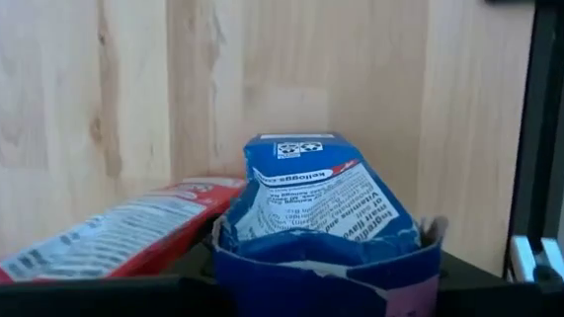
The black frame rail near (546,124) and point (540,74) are 0.9 inches apart.
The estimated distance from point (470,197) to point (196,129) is 6.0 inches.
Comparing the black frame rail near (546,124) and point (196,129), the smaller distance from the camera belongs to the black frame rail near (546,124).
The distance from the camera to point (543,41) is 5.7 inches.
